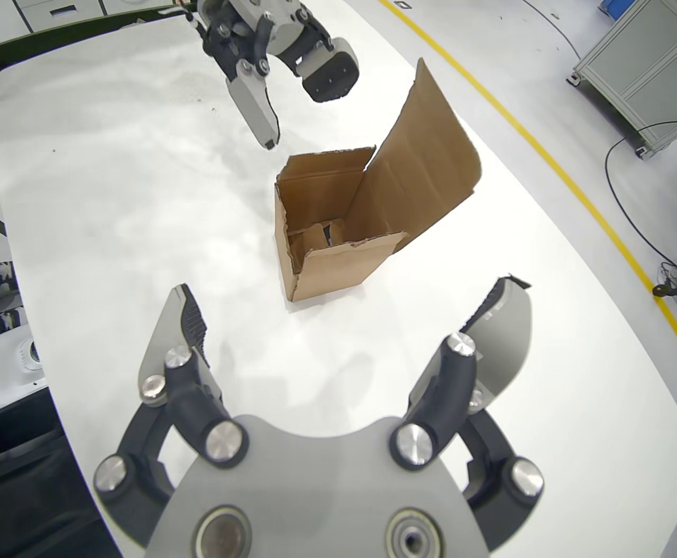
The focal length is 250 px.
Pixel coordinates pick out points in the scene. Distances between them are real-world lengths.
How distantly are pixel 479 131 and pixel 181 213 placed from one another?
1.79 m

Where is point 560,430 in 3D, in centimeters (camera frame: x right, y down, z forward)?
(26.1, 17.6, 25.7)

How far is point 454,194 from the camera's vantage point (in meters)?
0.14

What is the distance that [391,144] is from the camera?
0.18 meters

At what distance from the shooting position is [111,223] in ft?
0.83

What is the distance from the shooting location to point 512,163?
4.656ft

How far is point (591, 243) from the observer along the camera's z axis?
1.31m

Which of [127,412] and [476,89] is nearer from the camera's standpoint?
[127,412]

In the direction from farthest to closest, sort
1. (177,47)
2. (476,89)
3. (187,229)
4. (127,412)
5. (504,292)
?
1. (476,89)
2. (177,47)
3. (187,229)
4. (127,412)
5. (504,292)

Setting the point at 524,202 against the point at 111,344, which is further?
the point at 524,202

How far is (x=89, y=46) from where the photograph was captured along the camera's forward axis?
0.33 m

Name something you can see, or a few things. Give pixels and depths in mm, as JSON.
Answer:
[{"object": "carton", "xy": [330, 233], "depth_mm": 276}]

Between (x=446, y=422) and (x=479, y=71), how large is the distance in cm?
250.4

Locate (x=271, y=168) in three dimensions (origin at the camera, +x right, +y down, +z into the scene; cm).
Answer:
(-6.5, -12.2, 30.3)

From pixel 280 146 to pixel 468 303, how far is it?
0.29m

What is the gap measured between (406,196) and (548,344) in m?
0.28

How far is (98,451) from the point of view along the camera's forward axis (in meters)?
0.19

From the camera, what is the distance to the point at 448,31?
1882mm
